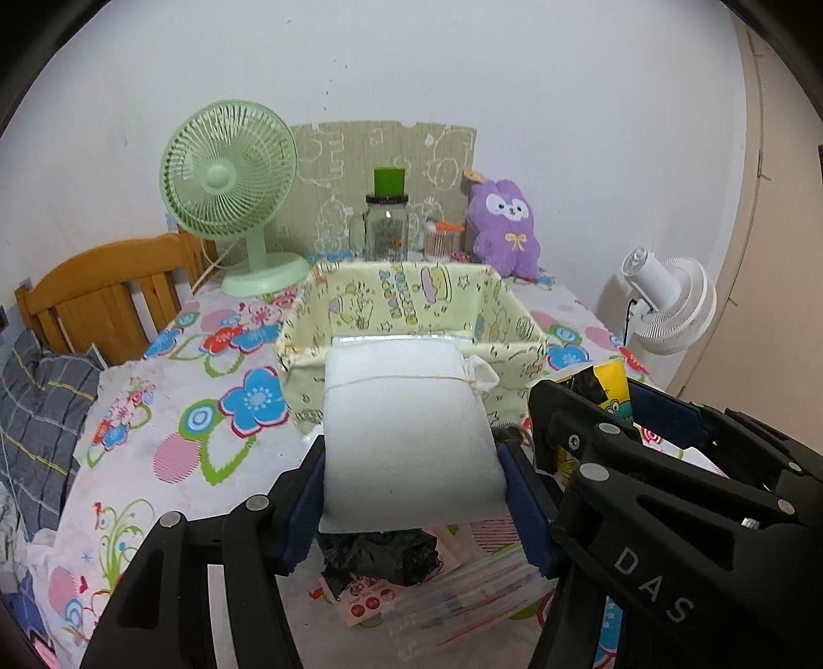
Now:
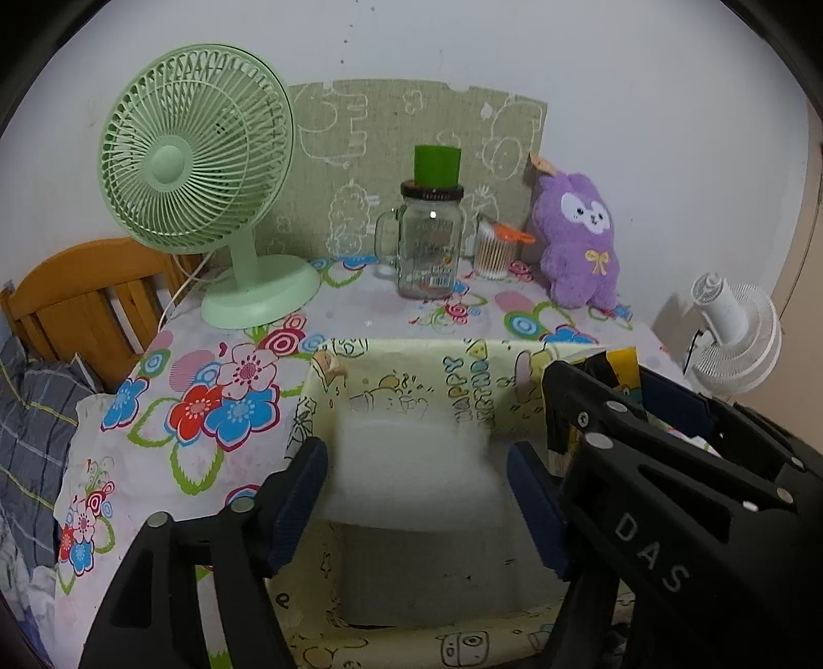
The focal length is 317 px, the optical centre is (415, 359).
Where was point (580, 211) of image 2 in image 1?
[501, 206]
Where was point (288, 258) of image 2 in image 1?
[286, 254]
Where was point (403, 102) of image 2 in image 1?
[368, 137]
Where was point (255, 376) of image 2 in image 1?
[266, 318]
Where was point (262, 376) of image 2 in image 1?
[271, 318]
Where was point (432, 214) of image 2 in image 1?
[387, 214]
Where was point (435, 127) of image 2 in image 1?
[392, 155]
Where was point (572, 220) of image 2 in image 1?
[494, 213]
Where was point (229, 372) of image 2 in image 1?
[247, 318]
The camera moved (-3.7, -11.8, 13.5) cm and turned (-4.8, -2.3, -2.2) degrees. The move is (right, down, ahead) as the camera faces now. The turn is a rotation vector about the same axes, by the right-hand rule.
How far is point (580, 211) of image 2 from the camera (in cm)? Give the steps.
In image 1: (501, 206)
Lens distortion: too large to triangulate
Depth: about 36.9 cm
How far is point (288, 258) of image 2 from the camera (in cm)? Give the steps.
In image 1: (286, 254)
Lens distortion: too large to triangulate
Depth: about 42.8 cm
